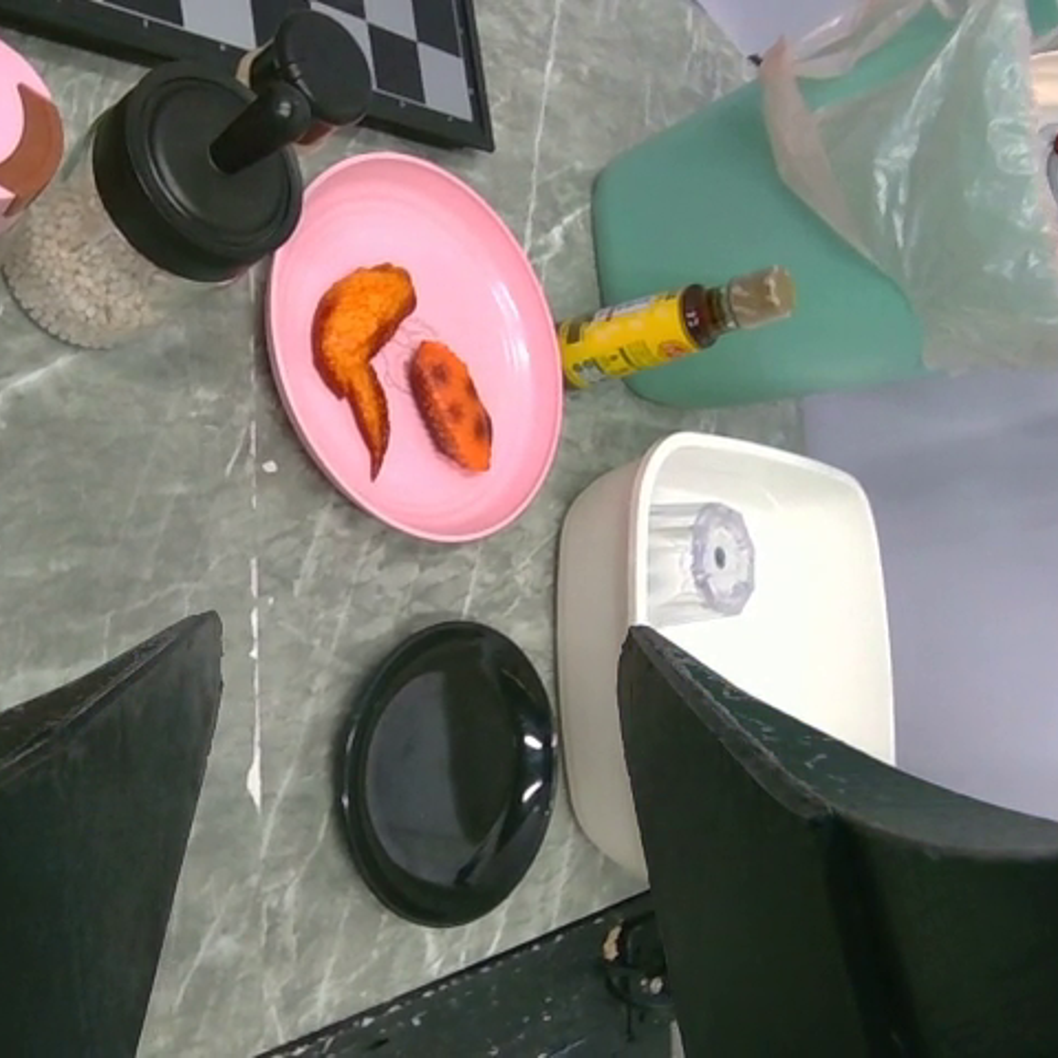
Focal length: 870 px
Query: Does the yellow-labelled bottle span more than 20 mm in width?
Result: Yes
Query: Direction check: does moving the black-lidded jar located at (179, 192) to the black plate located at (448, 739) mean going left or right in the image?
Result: Right
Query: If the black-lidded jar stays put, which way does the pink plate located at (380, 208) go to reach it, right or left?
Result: Left
